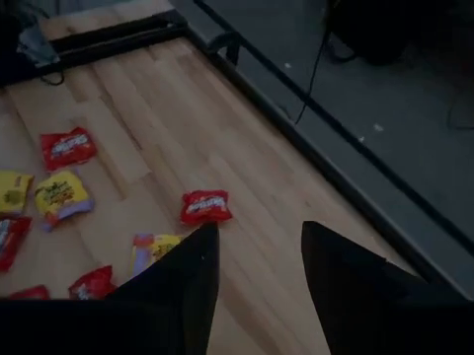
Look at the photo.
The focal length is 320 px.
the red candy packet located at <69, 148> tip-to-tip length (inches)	3.1
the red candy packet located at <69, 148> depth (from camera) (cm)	51.8
